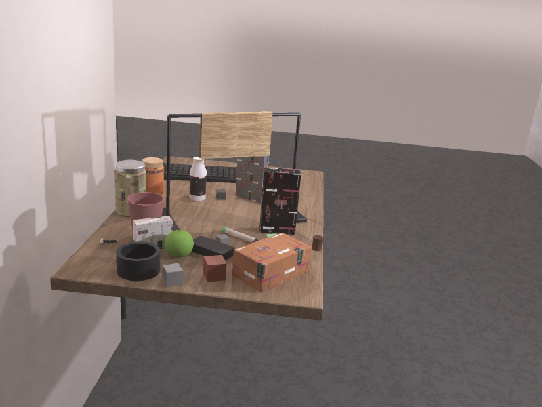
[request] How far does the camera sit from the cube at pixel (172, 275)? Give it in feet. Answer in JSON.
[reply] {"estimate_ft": 3.8}
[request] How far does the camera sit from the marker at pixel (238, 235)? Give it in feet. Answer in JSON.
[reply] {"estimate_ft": 4.6}
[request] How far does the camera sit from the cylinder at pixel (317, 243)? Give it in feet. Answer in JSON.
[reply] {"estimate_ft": 4.5}
